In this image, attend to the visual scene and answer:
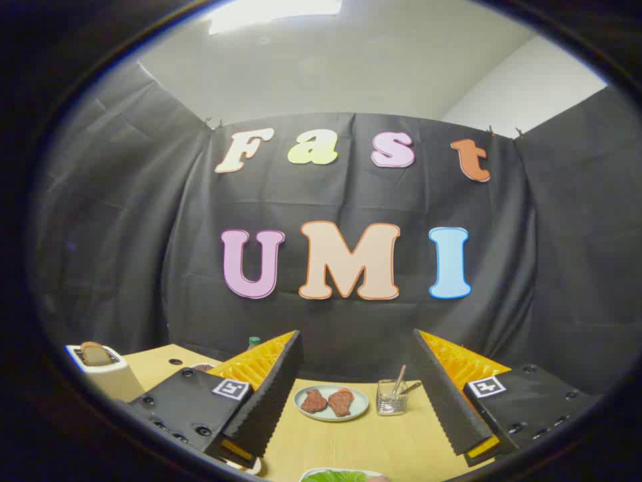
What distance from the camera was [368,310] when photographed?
721 mm

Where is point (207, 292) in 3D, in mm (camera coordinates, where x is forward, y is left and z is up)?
(828, 495, -237)

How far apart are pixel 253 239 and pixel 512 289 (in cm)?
109.9

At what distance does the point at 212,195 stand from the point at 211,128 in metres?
0.62

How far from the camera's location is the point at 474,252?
0.70m

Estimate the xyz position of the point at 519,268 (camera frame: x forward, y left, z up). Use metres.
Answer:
(0.635, -0.826, -0.129)

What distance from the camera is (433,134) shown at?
2.753 ft

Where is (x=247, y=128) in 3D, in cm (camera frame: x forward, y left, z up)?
(103.7, 44.5, 71.2)

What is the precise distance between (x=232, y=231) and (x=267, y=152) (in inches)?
17.55

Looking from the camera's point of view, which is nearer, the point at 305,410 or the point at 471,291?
the point at 305,410

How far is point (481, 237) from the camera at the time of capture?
70.5cm

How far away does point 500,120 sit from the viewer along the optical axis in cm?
88.8

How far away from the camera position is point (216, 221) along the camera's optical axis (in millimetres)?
905

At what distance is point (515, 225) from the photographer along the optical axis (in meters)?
0.65

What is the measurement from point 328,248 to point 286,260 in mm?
167

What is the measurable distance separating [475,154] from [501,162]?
0.500ft

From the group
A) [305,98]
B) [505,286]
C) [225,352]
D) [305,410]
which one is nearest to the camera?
[305,410]

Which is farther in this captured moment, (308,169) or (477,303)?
(308,169)

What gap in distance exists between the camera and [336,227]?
798mm

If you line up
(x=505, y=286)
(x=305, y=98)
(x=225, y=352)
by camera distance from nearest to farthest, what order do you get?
(x=505, y=286), (x=225, y=352), (x=305, y=98)

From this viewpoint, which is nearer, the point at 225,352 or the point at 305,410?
the point at 305,410

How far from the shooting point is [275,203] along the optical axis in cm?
87.0

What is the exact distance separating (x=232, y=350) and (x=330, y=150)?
105.6cm
